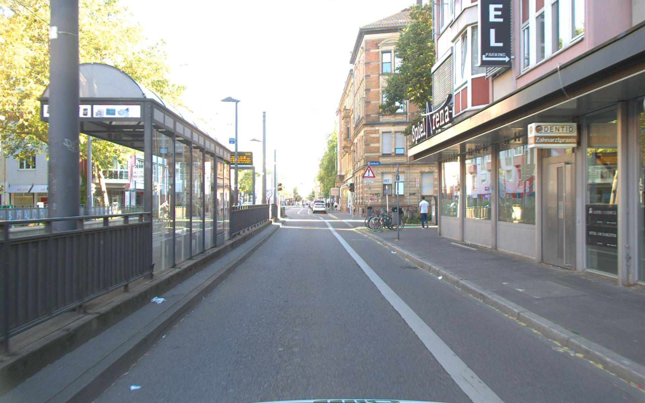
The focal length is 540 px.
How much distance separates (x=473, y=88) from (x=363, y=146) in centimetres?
3732

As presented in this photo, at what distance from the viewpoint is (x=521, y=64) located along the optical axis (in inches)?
485

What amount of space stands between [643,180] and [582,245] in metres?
2.23

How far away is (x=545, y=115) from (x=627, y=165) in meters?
1.94

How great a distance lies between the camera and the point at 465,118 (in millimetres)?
16757

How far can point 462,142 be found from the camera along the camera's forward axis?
51.5 ft

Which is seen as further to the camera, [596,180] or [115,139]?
[596,180]

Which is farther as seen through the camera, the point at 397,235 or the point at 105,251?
the point at 397,235

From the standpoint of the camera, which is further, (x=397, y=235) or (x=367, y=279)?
(x=397, y=235)

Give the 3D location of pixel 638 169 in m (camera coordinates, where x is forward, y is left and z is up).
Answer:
(8.94, -5.12, 0.45)

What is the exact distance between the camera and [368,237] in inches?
985

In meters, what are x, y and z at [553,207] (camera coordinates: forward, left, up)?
(11.91, -4.95, -0.19)

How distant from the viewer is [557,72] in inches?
365

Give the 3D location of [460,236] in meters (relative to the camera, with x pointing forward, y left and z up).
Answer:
(19.37, -4.74, -1.30)

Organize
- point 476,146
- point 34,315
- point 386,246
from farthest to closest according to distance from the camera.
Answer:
point 386,246 → point 476,146 → point 34,315

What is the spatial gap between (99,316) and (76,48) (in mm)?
2660

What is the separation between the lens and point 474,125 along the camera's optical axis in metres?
14.1

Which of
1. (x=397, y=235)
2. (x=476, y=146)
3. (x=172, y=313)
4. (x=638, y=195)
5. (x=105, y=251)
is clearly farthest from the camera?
(x=397, y=235)

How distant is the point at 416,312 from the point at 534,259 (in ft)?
21.0

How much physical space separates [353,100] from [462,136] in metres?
48.5

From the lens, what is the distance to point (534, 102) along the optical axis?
1031 cm

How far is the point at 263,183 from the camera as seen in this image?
107 ft

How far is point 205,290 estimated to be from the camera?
879cm
